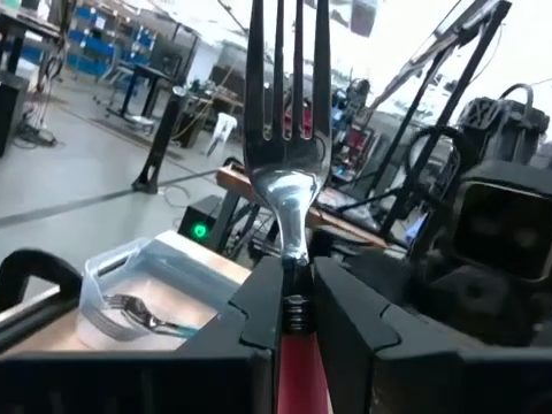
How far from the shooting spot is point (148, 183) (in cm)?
347.6

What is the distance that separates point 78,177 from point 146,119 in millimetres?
2781

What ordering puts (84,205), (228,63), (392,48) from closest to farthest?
(84,205)
(392,48)
(228,63)

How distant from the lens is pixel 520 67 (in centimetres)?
398.9

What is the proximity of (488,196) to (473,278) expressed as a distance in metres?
0.040

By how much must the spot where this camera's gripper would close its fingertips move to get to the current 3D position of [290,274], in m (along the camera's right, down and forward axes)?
(-0.003, -0.002, -0.011)

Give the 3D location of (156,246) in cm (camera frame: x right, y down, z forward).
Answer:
(-19.1, 6.4, 59.3)

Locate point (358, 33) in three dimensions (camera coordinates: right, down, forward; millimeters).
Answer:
(931, -1967, 4256)

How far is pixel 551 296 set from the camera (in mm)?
174

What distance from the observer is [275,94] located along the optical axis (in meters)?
0.124

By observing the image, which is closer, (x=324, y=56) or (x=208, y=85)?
(x=324, y=56)

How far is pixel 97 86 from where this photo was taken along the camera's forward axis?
18.651 ft

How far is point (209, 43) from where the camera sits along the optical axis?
5.311 m

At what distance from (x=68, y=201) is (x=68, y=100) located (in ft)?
10.917

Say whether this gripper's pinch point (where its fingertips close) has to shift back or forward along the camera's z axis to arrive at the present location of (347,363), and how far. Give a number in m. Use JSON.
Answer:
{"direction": "back", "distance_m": 0.035}

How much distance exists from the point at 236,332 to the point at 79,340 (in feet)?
1.307

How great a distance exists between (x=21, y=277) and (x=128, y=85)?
5875 mm

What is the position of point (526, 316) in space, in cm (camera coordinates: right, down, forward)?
(11.4, 5.0, 17.1)

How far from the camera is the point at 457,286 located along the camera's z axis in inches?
7.20

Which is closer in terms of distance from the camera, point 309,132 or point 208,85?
point 309,132

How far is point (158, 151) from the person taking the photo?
3.356m

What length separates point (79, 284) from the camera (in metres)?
0.421

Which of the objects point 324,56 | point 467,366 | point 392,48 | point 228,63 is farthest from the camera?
point 228,63

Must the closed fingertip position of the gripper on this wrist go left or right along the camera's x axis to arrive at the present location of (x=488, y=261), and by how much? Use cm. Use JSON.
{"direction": "right", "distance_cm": 9.6}

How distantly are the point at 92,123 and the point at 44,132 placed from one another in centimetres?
153.8

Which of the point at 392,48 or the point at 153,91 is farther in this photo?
the point at 153,91

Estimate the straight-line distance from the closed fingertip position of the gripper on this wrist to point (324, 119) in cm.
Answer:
5.1
